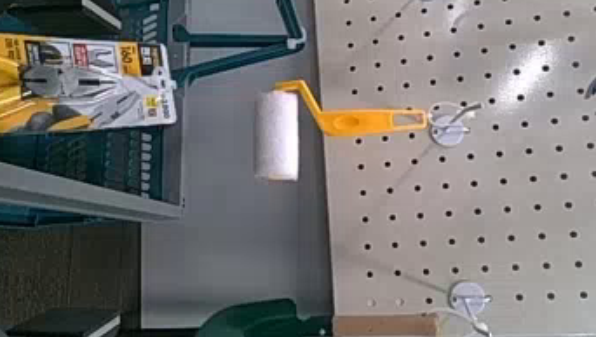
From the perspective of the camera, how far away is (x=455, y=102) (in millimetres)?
406

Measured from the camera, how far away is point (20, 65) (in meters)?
0.274

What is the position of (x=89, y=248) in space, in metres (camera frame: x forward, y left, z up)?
(0.416, 0.229, -0.089)

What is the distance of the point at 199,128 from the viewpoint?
0.508 m

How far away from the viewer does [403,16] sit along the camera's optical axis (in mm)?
435

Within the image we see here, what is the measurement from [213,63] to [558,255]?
37.8 centimetres

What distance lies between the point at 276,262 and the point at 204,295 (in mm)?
103

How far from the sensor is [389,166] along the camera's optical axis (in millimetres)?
410

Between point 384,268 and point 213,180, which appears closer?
point 384,268

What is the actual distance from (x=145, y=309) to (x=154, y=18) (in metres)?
0.357

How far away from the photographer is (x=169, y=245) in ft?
1.618

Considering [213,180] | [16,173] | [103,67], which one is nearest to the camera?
[16,173]

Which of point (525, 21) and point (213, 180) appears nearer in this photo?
point (525, 21)

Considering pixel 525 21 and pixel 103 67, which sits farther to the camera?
pixel 525 21

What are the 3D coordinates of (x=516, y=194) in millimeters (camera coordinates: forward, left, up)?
(379, -223, -27)

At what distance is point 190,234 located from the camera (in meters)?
0.489

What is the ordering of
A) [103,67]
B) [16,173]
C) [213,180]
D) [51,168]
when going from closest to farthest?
[16,173]
[103,67]
[51,168]
[213,180]

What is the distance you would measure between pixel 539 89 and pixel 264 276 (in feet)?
1.220

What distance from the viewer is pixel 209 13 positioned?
534mm

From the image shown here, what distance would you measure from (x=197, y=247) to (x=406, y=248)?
260mm

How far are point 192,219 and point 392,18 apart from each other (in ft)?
1.145

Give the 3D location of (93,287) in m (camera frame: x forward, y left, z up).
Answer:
(0.416, 0.226, -0.132)

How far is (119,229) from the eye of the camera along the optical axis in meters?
0.468
